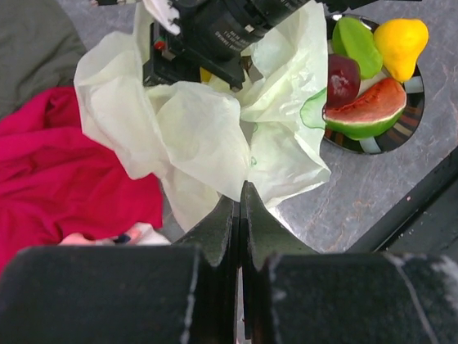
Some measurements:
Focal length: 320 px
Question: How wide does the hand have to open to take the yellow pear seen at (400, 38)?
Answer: 2.6 inches

